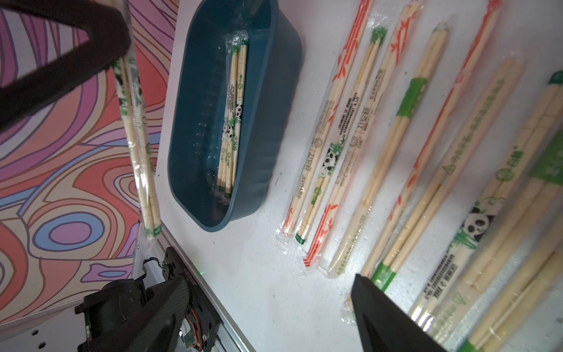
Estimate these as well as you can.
Query: lateral offset of the green triangle sign at pixel 456,298 from the end effector's fingertips.
1: right 4.9 inches
2: left 4.9 inches
Result: 1
Query: How far away along the pointing direction is the green triangle sign at pixel 456,298 from the gripper fingertips?
1: 1.0 inches
2: 2.0 inches
Result: 1
Query: To aim straight at the dark teal storage box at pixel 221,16, how far up or down in the gripper frame should the gripper travel?
1: up 5.8 inches
2: down 5.8 inches
Result: 1
Query: sideways move needed to align with the dark teal storage box?
1: left 2.7 inches
2: right 2.7 inches
Result: 1
Query: Give the depth of the dark teal storage box relative to the camera.
1: 16.2 inches
2: 10.0 inches
Result: 2
